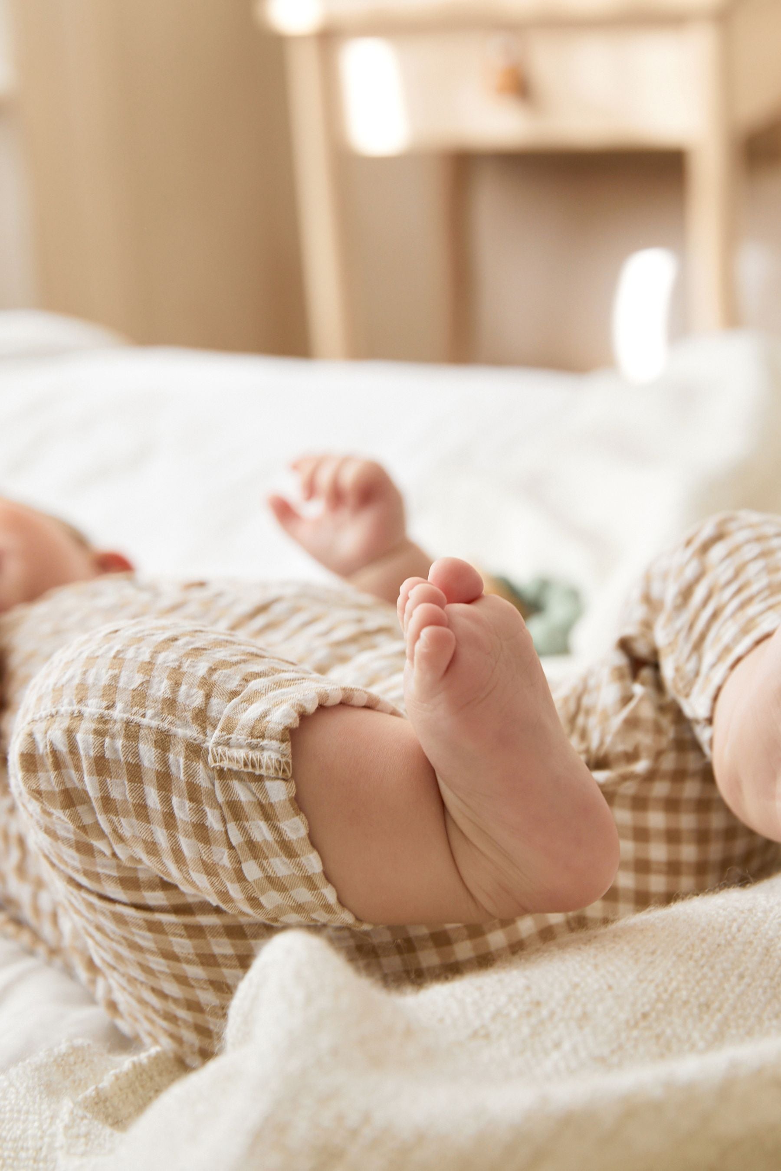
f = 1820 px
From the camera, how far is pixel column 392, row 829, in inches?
26.6 inches
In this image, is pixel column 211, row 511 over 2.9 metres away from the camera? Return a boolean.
false
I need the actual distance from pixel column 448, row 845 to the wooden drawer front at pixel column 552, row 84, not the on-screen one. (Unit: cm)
124.6 centimetres
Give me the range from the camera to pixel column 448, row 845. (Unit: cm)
68.1 centimetres
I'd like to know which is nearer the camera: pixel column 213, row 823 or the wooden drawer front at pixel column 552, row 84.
pixel column 213, row 823
